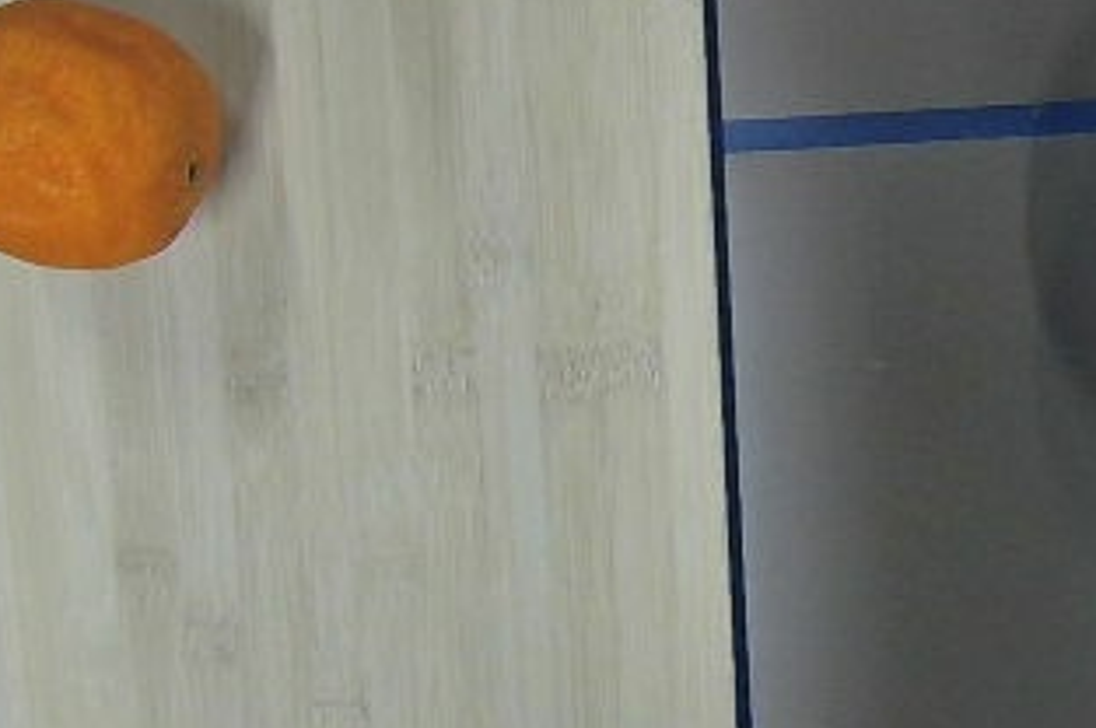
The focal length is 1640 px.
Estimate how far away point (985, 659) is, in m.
0.520
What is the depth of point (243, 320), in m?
0.491
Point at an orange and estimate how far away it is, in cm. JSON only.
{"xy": [64, 131], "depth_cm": 41.9}
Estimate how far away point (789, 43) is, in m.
0.491
